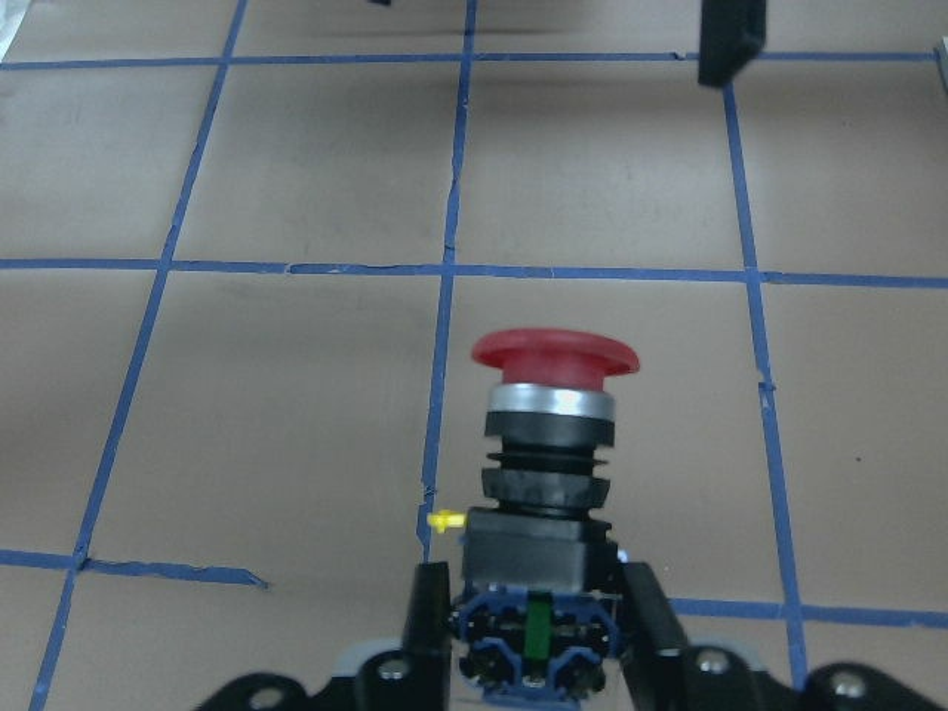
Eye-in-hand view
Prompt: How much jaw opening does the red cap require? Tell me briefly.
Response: Somewhere near 1.2 centimetres.

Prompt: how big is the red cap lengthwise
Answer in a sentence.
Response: It's about 3.6 centimetres long.

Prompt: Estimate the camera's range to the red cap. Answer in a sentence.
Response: It's roughly 14.3 centimetres from the lens.

